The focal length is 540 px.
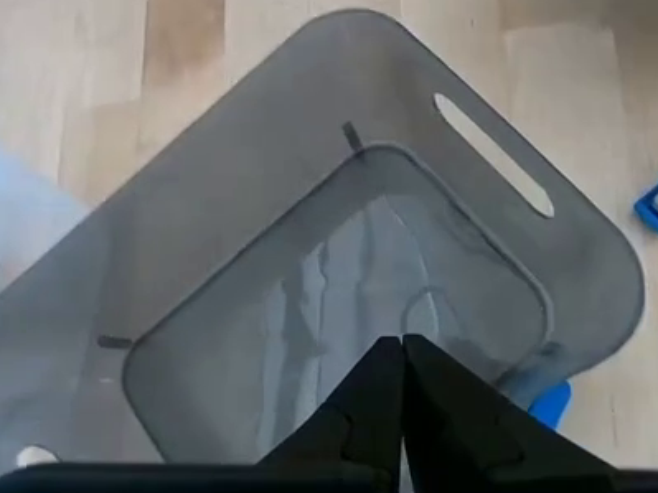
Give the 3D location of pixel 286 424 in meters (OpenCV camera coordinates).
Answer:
(-0.019, 0.079, 0.233)

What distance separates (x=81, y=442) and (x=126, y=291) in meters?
0.073

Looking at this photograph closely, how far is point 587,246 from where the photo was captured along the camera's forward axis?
218mm

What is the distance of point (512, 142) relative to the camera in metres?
0.235

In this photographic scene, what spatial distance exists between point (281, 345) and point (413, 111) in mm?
124

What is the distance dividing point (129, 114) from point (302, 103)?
10.0 cm

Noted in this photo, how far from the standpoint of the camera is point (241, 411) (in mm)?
239

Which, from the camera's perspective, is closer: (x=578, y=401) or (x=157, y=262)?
(x=578, y=401)

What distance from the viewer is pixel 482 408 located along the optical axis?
0.233 feet

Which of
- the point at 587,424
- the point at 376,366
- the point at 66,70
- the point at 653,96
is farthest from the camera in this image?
the point at 66,70

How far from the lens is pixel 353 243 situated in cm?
24.4

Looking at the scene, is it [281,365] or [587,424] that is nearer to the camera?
[587,424]

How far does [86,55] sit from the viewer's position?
1.008 ft

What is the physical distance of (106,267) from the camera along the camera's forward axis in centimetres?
25.1

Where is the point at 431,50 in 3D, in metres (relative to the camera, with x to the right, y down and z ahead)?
(0.049, -0.094, 0.258)

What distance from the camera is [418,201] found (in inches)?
9.51

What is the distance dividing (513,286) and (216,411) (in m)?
0.143

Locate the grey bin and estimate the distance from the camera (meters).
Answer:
(228,178), 0.253 meters
